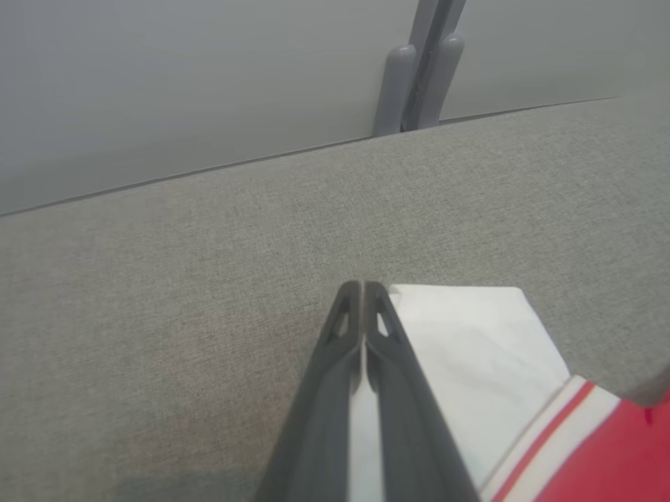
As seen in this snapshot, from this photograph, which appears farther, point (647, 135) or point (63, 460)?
point (647, 135)

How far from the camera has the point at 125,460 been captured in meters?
0.13

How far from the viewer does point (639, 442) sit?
119 mm

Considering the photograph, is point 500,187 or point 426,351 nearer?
point 426,351

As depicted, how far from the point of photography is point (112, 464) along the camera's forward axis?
0.412ft

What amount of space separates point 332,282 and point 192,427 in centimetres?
8.1

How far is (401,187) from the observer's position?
0.19 m

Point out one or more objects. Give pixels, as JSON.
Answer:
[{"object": "grey post", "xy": [422, 66]}]

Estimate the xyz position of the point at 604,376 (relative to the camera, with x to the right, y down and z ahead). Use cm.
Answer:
(12.8, 6.0, 14.6)

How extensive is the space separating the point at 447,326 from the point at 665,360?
12.0 centimetres

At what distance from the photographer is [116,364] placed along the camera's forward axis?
143 millimetres

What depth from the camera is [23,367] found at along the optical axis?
0.462ft

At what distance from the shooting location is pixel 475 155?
0.21 metres

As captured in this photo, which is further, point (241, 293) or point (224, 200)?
point (224, 200)

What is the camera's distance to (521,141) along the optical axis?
0.22m

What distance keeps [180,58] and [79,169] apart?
0.583 ft

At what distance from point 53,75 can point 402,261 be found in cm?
36.6

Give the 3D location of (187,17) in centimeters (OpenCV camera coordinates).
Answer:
(-13.3, -21.2, 32.5)
